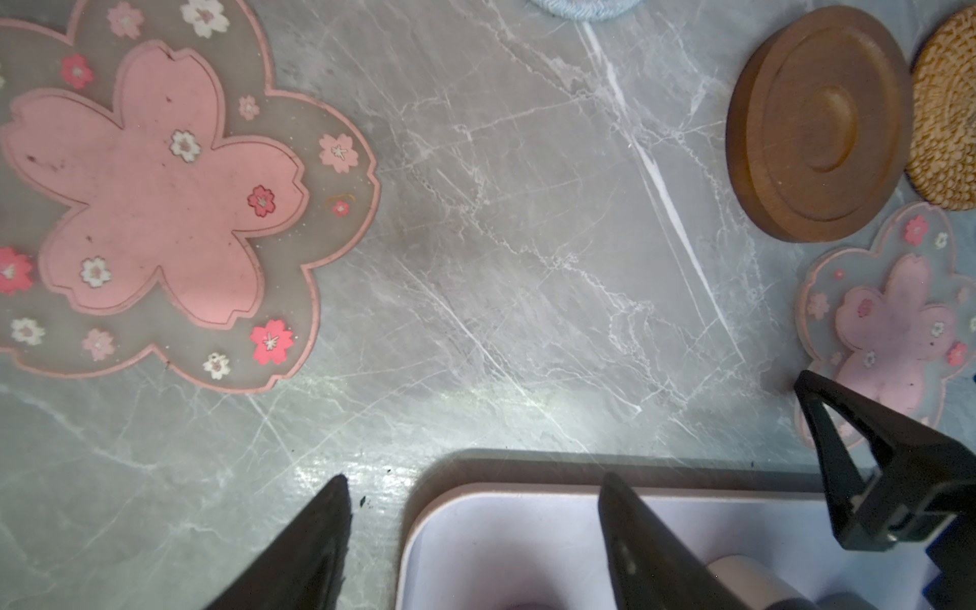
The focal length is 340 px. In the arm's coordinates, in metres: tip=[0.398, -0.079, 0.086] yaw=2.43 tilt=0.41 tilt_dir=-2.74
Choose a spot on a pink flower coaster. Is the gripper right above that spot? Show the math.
Pink flower coaster: pixel (178, 174)
Where the gripper would land: (443, 397)
Error right in the picture ≈ -0.103 m
Error up in the picture ≈ 0.092 m
Picture right, in the arm's axes = (cos(yaw), sin(yaw)) = (cos(2.43), sin(2.43)) = (-0.757, 0.653)
Picture up, in the arm's axes = (-sin(yaw), cos(yaw)) = (-0.653, -0.757)
Move = error right × picture right + error up × picture up = -0.103 × (-0.757, 0.653) + 0.092 × (-0.653, -0.757) = (0.018, -0.137) m
Goal = tip + move = (0.398, -0.079) + (0.018, -0.137) = (0.416, -0.216) m
Distance to move = √(0.018² + (-0.137)²) = 0.138 m
Lined up (within 0.02 m)? 0.138 ≥ 0.02, so no
